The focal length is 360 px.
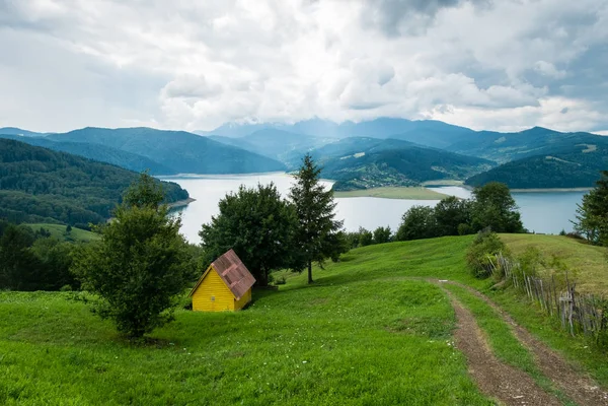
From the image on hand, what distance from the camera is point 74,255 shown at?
18.8m

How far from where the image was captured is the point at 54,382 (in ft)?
31.6

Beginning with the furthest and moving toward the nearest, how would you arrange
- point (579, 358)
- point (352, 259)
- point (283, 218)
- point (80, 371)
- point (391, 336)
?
point (352, 259), point (283, 218), point (391, 336), point (579, 358), point (80, 371)

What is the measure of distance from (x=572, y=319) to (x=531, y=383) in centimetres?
608

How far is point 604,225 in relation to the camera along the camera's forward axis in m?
31.1

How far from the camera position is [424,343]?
15.2 m

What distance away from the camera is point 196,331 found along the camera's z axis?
19812 mm

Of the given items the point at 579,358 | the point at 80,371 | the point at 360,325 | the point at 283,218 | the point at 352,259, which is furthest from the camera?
the point at 352,259

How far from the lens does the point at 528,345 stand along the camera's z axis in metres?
15.3

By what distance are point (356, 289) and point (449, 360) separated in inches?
787

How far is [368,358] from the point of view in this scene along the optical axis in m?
12.6

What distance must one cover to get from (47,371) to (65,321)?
11.7 m

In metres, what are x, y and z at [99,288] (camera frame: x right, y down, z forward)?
(-9.47, 3.97, 16.80)

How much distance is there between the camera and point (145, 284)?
1648cm

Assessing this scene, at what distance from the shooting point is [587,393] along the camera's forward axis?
11.2 m

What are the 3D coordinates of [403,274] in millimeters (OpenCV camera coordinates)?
(10823, 7746, 39281)

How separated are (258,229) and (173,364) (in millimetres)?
26836

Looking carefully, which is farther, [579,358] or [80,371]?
[579,358]

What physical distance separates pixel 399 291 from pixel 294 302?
9337 mm

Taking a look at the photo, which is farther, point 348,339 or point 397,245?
point 397,245

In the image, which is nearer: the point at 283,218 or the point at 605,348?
the point at 605,348

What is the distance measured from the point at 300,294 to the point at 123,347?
21.3 meters

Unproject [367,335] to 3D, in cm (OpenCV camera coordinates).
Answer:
(296, 618, 1694)
